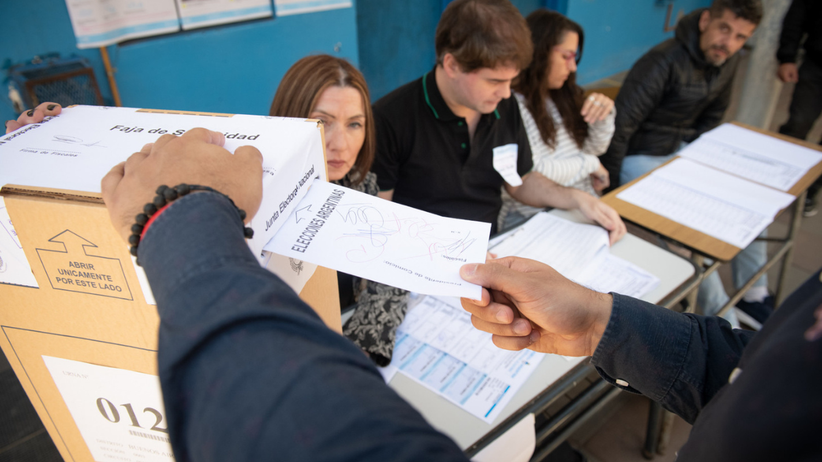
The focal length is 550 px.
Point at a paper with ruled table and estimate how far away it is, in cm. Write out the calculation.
Location: (708, 201)
Edges: (616, 195), (774, 214)
Apparent size = sqrt((774 - 616)**2 + (214 - 195)**2) = 159 px
Real size ~ 38.0 cm
Distance from the camera = focal length * real size / apparent size = 550 * 38.0 / 159 = 131.4 cm
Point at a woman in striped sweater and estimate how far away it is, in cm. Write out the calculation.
Location: (560, 113)
Edges: (538, 209), (557, 12)
Apparent size = sqrt((557 - 538)**2 + (209 - 12)**2) = 198 px
Real size ~ 54.2 cm
Distance from the camera = focal length * real size / apparent size = 550 * 54.2 / 198 = 150.6 cm
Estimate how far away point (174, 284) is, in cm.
39.2
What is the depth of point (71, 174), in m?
0.470
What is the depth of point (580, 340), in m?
0.673
